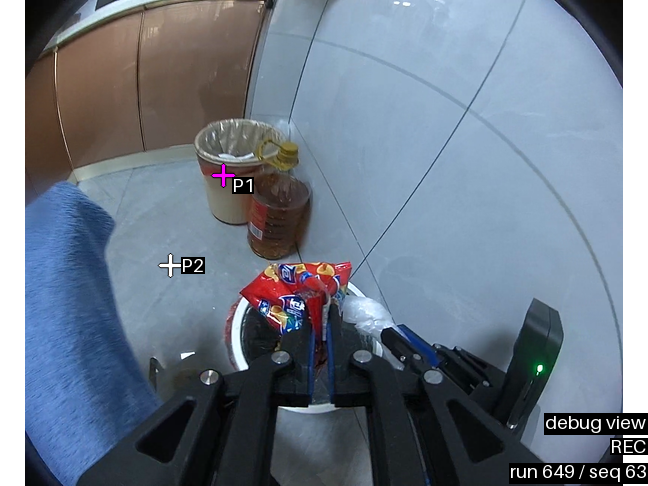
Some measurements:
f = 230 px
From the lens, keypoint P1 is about 21.4 inches away.
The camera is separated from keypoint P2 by 23.1 inches.
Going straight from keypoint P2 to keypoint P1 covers 12.5 inches.
